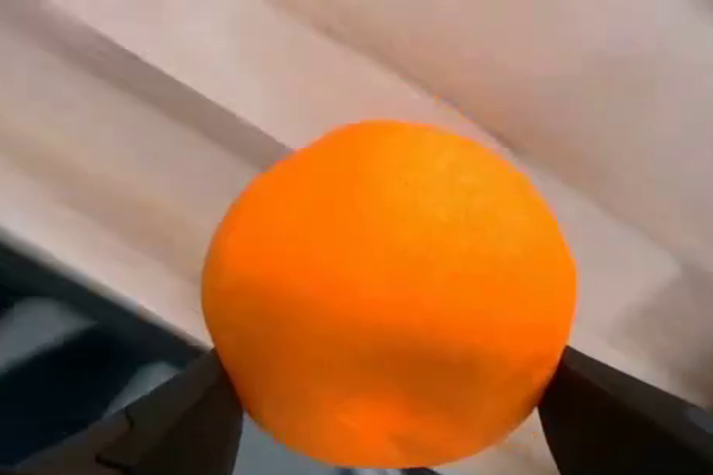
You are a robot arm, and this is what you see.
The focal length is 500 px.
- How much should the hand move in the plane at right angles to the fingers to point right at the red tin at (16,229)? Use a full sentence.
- I don't see the red tin anywhere in the frame.
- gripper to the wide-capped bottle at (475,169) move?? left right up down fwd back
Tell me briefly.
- I don't see a wide-capped bottle.
- Locate the orange with one point.
- (389,293)
